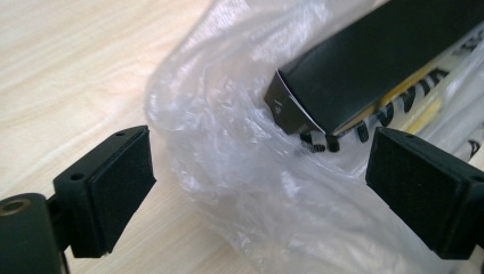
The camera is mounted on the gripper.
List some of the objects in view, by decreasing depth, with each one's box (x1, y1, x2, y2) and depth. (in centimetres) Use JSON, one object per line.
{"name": "clear plastic bag", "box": [146, 0, 484, 274], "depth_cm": 17.6}
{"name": "black box", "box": [265, 0, 484, 138], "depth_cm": 15.1}

